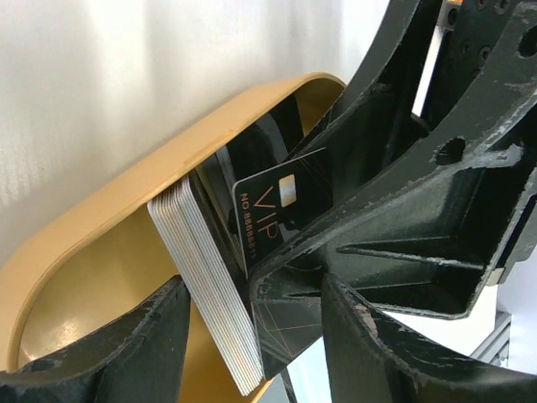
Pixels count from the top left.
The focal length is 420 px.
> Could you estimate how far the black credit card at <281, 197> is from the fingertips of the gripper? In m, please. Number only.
0.033
